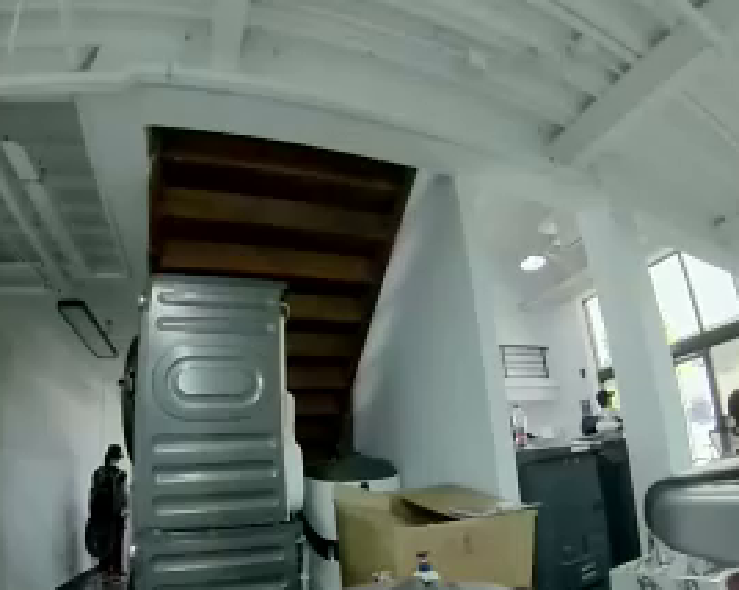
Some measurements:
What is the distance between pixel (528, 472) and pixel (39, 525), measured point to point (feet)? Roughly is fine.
12 ft

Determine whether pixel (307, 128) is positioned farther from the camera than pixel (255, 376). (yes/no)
Yes

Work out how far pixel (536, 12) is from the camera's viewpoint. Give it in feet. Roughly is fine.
5 ft

